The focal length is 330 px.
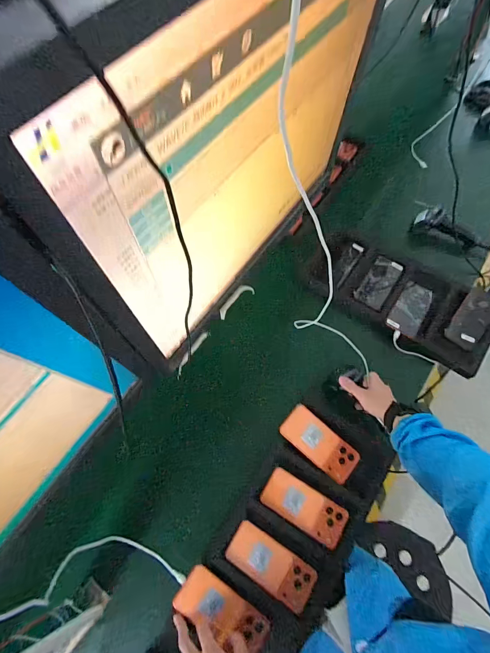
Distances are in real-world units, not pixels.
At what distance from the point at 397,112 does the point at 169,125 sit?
3.894ft

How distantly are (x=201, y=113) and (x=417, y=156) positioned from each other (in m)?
1.128

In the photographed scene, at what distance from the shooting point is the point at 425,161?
106.7 centimetres

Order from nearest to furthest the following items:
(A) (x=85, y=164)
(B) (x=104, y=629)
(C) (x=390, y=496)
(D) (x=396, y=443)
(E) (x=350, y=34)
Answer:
(A) (x=85, y=164)
(E) (x=350, y=34)
(D) (x=396, y=443)
(B) (x=104, y=629)
(C) (x=390, y=496)

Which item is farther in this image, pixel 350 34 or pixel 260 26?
pixel 350 34

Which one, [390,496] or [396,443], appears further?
[390,496]

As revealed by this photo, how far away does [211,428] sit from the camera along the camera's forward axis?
70.0cm

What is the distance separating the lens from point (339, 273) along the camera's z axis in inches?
35.76

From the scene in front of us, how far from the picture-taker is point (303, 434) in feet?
2.263

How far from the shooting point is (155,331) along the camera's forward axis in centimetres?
30.6

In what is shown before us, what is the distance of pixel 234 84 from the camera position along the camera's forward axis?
19.9cm

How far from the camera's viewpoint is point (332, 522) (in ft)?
2.088

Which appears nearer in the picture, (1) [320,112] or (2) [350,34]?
(2) [350,34]

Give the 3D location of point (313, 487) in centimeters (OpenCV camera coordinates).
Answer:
(13.9, 32.5, 66.9)

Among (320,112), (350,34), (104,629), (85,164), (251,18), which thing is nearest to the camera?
(85,164)

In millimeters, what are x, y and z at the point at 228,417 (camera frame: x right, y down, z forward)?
(-36, 195, 713)

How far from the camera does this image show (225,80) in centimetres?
19.1

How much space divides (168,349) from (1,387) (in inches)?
7.28

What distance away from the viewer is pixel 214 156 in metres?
0.225

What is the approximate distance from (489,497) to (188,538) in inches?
19.67

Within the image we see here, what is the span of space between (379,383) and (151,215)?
61.2 cm

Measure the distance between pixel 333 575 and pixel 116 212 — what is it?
2.273 feet

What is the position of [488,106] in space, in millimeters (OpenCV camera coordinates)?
(816, -735, 1110)
